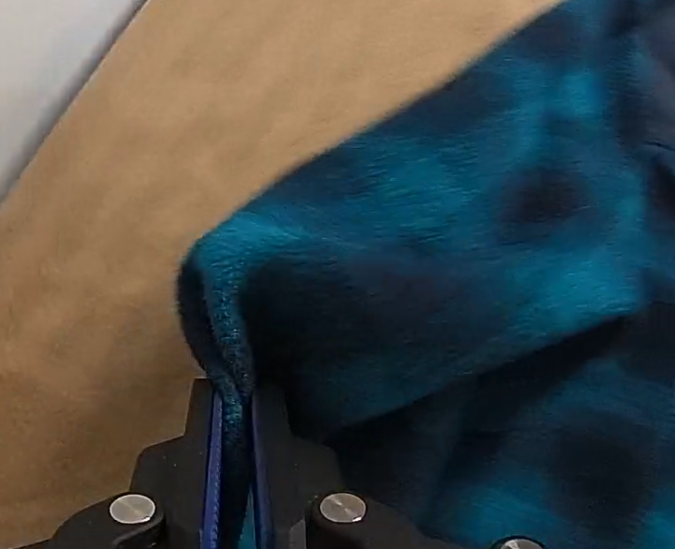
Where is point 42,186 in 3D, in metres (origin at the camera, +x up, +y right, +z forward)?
(0.034, -0.113, 0.204)

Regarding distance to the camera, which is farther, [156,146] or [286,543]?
[156,146]

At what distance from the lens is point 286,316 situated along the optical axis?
12.4cm

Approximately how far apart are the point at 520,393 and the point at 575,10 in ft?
0.48

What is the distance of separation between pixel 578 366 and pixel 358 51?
0.14m

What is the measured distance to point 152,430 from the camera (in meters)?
0.17

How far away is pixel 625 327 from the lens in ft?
0.49

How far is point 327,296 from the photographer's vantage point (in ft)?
0.42

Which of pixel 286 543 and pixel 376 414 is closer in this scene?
pixel 286 543

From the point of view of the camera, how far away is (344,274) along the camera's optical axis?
12.9 cm

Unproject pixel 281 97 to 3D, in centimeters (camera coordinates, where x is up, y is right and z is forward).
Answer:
(6.6, -2.0, 21.2)

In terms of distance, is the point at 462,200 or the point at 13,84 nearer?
the point at 462,200

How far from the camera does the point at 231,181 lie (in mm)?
201

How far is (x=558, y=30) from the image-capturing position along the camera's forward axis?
190 millimetres

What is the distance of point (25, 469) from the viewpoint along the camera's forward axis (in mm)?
165
